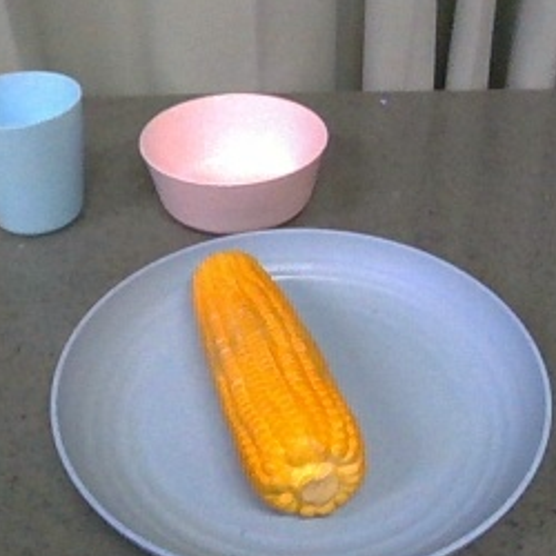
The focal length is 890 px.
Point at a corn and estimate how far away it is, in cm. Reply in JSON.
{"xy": [292, 425], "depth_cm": 35.1}
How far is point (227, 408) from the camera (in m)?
0.377
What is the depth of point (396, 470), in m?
0.386
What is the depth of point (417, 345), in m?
0.451
